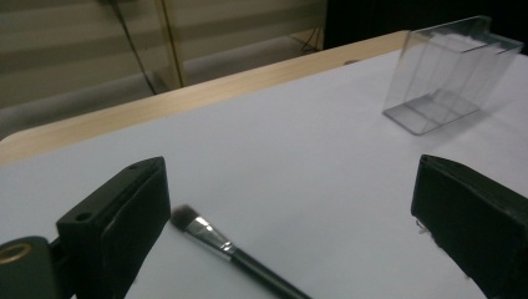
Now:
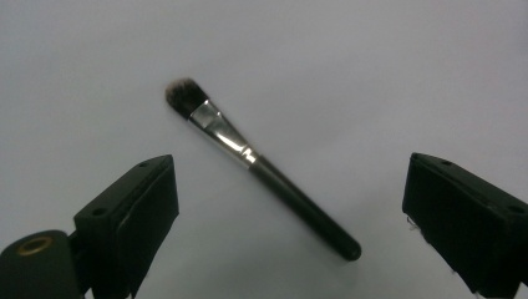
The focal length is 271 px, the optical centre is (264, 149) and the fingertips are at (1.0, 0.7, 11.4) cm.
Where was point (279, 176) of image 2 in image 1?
[256, 265]
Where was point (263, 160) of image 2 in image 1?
[241, 251]
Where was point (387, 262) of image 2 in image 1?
out of view
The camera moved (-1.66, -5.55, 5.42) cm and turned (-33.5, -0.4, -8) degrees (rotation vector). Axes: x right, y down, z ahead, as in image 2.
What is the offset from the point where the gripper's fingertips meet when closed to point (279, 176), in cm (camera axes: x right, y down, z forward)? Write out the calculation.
Match in image 1: (256, 265)
Lens distortion: small
Corrected for the turn = (256, 265) rotated by (33.5, 0.4, 8) degrees = (254, 98)
Shift in y = 98 - 176 = -78 px
Pixels from centre = 98 - 149 = -51 px
Depth = (focal length × move down - pixels from centre × move ahead) / shift = (271 × (-5.55) - (-51) × 5.42) / (-78) = (-1504.05 - (-276.42)) / (-78) = -1227.63 / (-78) = 15.7 cm
Right of the camera = (x - centre x) × depth / focal length = (279 - 264) × 15.7 / 271 = 0.9 cm
Down from the camera = (y - centre y) × depth / focal length = (176 - 149) × 15.7 / 271 = 1.6 cm
Offset = (right, down, depth) - fingertips = (0.9, 1.6, 15.7) - (1.0, 0.7, 11.4) = (-0.1, 0.9, 4.3) cm
Between the fingers? no
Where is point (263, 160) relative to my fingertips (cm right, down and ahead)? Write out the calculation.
Match in image 1: (241, 251)
Lens distortion: small
Corrected for the turn = (241, 251) rotated by (33.5, 0.4, 8) degrees = (241, 84)
Shift in y = 84 - 160 = -76 px
Pixels from centre = 84 - 149 = -65 px
Depth = (focal length × move down - pixels from centre × move ahead) / shift = (271 × (-5.55) - (-65) × 5.42) / (-76) = (-1504.05 - (-352.3)) / (-76) = -1151.75 / (-76) = 15.2 cm
Right of the camera = (x - centre x) × depth / focal length = (263 - 264) × 15.2 / 271 = -0.1 cm
Down from the camera = (y - centre y) × depth / focal length = (160 - 149) × 15.2 / 271 = 0.6 cm
Offset = (right, down, depth) - fingertips = (-0.1, 0.6, 15.2) - (1.0, 0.7, 11.4) = (-1.1, -0.1, 3.8) cm
Between the fingers? no
